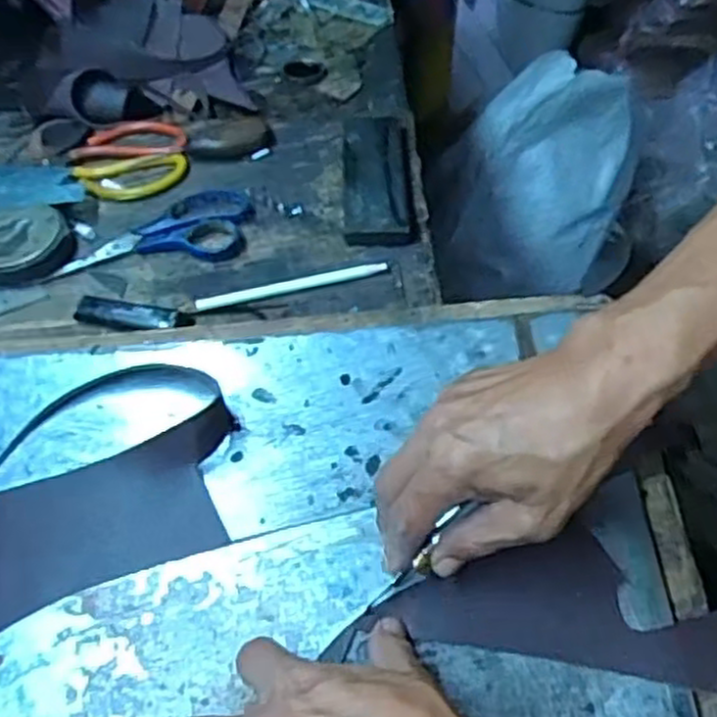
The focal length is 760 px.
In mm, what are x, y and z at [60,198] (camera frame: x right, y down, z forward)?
(-242, -130, 611)

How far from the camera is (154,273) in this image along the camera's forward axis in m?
0.59

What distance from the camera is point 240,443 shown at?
46.4 cm

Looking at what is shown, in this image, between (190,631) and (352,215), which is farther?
(352,215)

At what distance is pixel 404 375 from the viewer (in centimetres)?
47.9

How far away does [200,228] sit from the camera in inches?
23.55

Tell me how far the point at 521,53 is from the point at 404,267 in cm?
160.4

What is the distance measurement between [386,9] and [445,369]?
0.52 m

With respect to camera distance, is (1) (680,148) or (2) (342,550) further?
(1) (680,148)

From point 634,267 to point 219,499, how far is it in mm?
1334

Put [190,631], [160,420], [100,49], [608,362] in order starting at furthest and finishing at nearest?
1. [100,49]
2. [160,420]
3. [190,631]
4. [608,362]

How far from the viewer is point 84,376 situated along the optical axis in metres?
0.50

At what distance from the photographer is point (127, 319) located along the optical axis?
0.56 m

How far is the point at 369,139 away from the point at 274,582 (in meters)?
0.39

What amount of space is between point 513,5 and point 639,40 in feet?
1.33

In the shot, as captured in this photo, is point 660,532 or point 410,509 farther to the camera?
point 660,532

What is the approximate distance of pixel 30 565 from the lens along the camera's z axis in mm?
424

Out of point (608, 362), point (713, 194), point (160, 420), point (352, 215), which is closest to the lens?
point (608, 362)

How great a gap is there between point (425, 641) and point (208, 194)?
0.39 metres

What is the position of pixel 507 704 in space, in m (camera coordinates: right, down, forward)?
(0.072, 0.167, 0.371)

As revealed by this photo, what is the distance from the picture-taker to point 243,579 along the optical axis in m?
0.41

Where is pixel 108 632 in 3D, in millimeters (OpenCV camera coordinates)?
(-132, 144, 401)

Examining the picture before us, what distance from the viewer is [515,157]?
1.14 meters
